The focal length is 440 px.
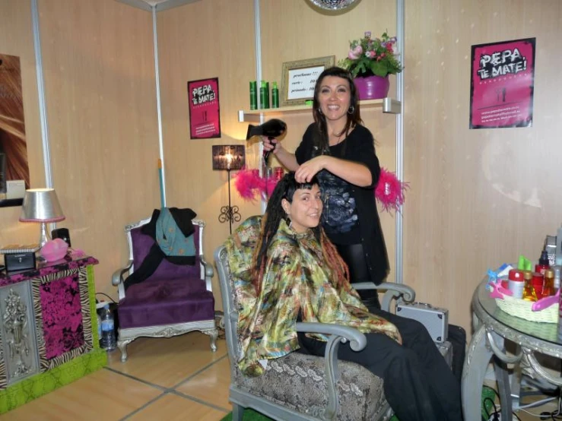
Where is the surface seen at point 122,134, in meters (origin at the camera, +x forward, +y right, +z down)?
(3.51, -1.25, -0.61)

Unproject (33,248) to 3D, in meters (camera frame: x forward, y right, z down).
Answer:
(2.57, -1.43, 0.22)

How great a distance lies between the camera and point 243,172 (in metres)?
3.28

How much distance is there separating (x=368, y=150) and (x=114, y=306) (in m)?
2.28

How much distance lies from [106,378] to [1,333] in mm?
681

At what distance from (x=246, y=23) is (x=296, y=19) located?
1.40 feet

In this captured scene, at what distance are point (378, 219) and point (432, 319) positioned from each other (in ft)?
1.78

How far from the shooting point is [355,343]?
1.54 metres

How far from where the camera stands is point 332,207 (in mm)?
2129

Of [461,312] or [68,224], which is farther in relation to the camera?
[68,224]

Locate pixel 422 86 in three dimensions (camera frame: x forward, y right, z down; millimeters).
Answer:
(2609, 833, -732)

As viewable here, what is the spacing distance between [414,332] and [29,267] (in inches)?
82.6

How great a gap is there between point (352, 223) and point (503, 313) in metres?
0.84

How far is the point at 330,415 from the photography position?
1.63 m

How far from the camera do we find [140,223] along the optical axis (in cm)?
345

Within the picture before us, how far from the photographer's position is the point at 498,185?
8.05ft

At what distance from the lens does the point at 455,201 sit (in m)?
2.59

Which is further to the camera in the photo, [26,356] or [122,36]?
[122,36]

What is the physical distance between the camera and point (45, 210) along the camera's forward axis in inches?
106

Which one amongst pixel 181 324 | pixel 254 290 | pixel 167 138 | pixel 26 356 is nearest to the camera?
pixel 254 290

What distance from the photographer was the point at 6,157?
2748 mm

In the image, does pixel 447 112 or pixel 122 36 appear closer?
pixel 447 112

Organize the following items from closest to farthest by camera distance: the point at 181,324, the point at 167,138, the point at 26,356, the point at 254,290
the point at 254,290 < the point at 26,356 < the point at 181,324 < the point at 167,138
